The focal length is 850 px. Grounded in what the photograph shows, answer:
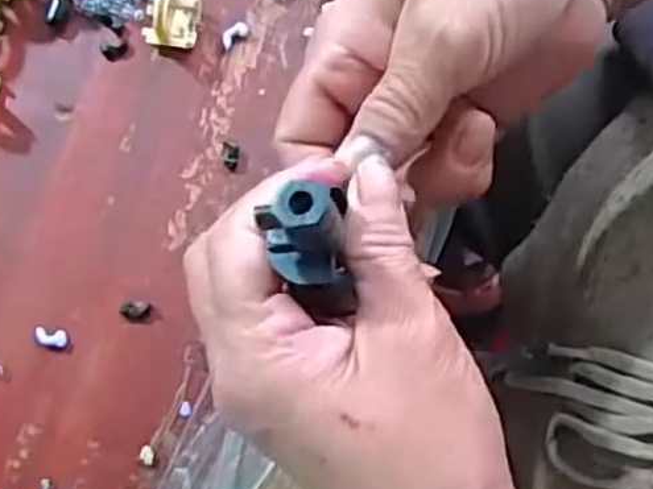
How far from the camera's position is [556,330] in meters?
0.34

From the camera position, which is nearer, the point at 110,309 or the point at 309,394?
the point at 309,394

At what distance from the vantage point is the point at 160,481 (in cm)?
29.9

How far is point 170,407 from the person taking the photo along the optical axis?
0.999 feet

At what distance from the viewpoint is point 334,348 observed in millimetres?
209

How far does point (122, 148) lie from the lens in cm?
32.5

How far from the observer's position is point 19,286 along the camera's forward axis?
31.4 centimetres

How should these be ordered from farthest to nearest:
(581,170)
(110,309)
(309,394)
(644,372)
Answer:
(581,170), (110,309), (644,372), (309,394)

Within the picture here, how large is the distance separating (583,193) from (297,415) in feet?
0.74

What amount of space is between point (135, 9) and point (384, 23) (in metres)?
0.13

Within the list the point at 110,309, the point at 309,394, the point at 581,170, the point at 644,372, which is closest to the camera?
the point at 309,394

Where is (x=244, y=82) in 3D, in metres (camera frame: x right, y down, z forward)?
(-0.032, -0.063, 0.330)

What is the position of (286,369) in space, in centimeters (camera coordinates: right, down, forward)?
(-1.0, 3.0, 20.1)

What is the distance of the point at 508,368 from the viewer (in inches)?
14.56

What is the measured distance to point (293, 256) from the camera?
0.21 metres

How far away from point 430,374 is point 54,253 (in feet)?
0.57

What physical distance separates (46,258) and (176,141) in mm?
67

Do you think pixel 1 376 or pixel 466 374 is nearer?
pixel 466 374

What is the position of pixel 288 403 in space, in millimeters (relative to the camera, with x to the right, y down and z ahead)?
(-9, 38, 202)

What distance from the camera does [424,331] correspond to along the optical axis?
0.21m

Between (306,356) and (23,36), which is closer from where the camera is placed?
(306,356)

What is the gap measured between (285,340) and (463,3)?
10.0cm

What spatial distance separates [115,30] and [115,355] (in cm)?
12.8
